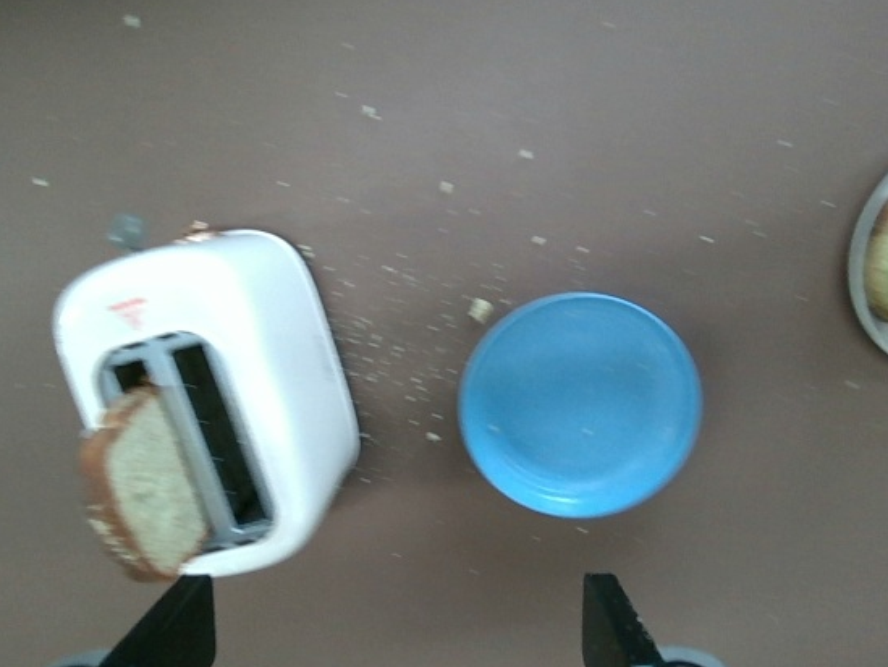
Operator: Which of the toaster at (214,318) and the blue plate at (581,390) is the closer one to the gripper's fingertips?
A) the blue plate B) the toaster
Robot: B
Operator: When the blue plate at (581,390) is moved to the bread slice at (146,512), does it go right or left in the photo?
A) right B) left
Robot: B
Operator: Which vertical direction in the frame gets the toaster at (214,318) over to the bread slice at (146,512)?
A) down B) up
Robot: A
